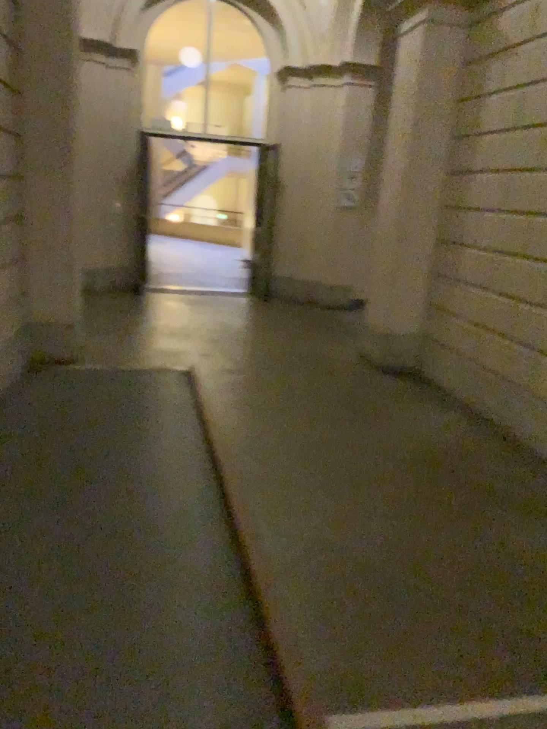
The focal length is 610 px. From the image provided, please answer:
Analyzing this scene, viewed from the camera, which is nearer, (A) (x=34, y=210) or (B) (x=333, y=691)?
(B) (x=333, y=691)

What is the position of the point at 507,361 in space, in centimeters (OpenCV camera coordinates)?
(161, 4, 421)

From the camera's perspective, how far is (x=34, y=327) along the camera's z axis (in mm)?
4695

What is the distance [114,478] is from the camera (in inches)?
104

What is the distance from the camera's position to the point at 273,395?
460 centimetres

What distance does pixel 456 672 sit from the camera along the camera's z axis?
2.02m

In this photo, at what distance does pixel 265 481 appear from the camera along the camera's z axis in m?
3.25

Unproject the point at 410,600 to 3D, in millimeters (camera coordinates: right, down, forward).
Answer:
(532, 944, 2363)

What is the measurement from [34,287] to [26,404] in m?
1.29

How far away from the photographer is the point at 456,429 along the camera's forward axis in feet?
13.9

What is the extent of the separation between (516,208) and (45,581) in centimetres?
367

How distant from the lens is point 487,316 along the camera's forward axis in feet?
14.7

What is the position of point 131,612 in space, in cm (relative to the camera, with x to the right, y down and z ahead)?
(-39, 71, 169)

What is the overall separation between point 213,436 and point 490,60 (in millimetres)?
3456

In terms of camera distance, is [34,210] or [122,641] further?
[34,210]

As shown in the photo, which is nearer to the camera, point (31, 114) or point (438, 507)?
point (438, 507)

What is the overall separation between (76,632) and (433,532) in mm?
1794

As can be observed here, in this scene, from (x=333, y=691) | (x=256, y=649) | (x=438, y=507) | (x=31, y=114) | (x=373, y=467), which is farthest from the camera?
(x=31, y=114)

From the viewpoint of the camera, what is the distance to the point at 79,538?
2102 mm

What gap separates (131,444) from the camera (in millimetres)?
3104

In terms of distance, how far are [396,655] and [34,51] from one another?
173 inches

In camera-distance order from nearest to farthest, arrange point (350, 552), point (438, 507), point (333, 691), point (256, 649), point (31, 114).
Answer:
point (256, 649), point (333, 691), point (350, 552), point (438, 507), point (31, 114)

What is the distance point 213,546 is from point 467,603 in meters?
1.04
